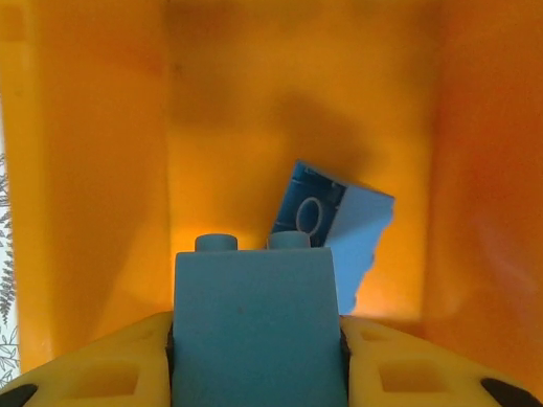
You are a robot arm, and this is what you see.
Question: Between the surface at (368, 335) and the surface at (145, 256), which is further from where the shot was taken?
Answer: surface at (145, 256)

Question: Does the surface at (432, 9) appear deeper in the image than the surface at (348, 322)?
Answer: Yes

Question: Can you tell how far the surface at (66, 279) is from the camera in meters? Leave out the unit.
Answer: 0.094

Question: The surface at (16, 222) — depth in meters? Leave out the unit.
Answer: 0.083

Question: How far into the scene is the surface at (160, 147), counting from the camera in meters? Leave out the unit.
Answer: 0.147

Question: distance from the surface at (145, 256) to the surface at (16, 222) in meters? Leave out the unit.
Answer: 0.057

Question: Distance of the surface at (66, 279) relative to the surface at (368, 335) in meters? Leave out the unit.
Answer: 0.069

